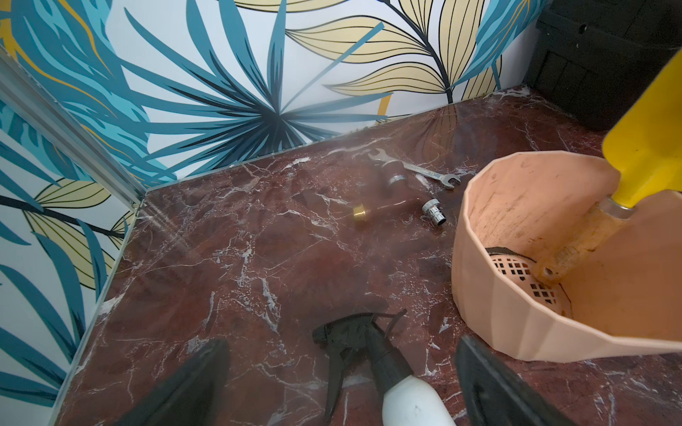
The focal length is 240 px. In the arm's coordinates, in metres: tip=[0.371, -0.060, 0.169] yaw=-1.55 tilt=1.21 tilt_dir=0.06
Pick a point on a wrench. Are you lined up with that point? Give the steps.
Wrench: pixel (453, 176)
Going straight down, the gripper lands at: (360, 399)
Gap right in the picture ≈ 0.151 m
Gap up in the picture ≈ 0.243 m
Picture right, in the arm's axes = (cos(yaw), sin(yaw)) = (cos(-1.55), sin(-1.55)) = (0.021, -1.000)
Picture up, in the arm's axes = (-sin(yaw), cos(yaw)) = (1.000, 0.021)
Move = gap right * picture right + gap up * picture up = 0.151 * (0.021, -1.000) + 0.243 * (1.000, 0.021) = (0.246, -0.146) m
New position = tip + move = (0.371, -0.060) + (0.246, -0.146) = (0.617, -0.206) m
Length of the move = sqrt(0.246^2 + (-0.146)^2) = 0.286 m
Lined up (within 0.02 m)? 0.286 >= 0.02, so no
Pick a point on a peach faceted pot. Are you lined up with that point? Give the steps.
Peach faceted pot: pixel (612, 312)
Going straight down, the gripper lands at: (360, 399)
Gap right in the picture ≈ 0.200 m
Gap up in the picture ≈ 0.042 m
Picture right, in the arm's axes = (cos(yaw), sin(yaw)) = (cos(-1.55), sin(-1.55)) = (0.021, -1.000)
Picture up, in the arm's axes = (-sin(yaw), cos(yaw)) = (1.000, 0.021)
Move = gap right * picture right + gap up * picture up = 0.200 * (0.021, -1.000) + 0.042 * (1.000, 0.021) = (0.046, -0.199) m
New position = tip + move = (0.371, -0.060) + (0.046, -0.199) = (0.417, -0.259) m
Length of the move = sqrt(0.046^2 + (-0.199)^2) = 0.204 m
Lined up (within 0.02 m)? 0.204 >= 0.02, so no
